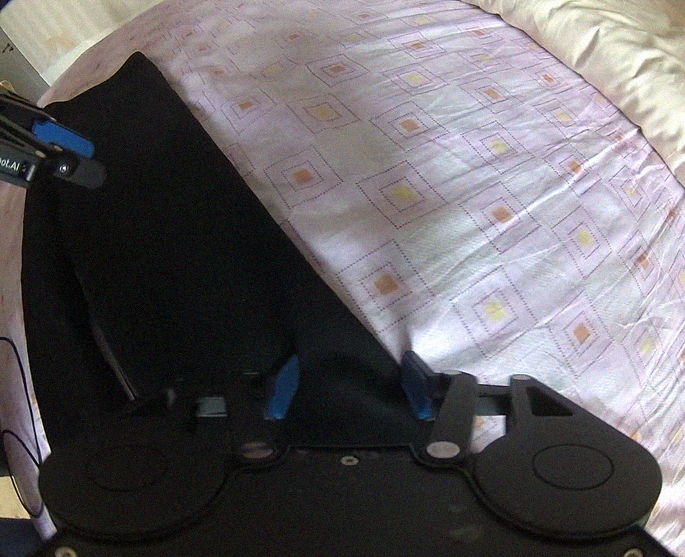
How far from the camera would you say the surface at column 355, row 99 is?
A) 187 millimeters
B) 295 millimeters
A) 187 millimeters
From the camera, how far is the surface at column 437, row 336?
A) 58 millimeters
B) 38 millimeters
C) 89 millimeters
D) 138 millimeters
D) 138 millimeters
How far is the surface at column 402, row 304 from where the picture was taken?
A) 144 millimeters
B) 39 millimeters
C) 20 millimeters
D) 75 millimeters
A) 144 millimeters
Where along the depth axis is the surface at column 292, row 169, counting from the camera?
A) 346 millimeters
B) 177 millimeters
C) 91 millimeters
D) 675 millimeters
B) 177 millimeters
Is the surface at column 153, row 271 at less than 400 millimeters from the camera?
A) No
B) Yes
B) Yes
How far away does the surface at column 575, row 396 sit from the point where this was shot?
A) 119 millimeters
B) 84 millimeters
A) 119 millimeters
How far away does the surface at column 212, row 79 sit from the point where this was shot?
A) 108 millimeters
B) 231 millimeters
B) 231 millimeters
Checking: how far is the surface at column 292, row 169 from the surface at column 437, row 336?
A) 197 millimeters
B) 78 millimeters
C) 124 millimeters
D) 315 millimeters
C) 124 millimeters
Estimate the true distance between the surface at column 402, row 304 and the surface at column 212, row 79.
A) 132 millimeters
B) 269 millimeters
B) 269 millimeters
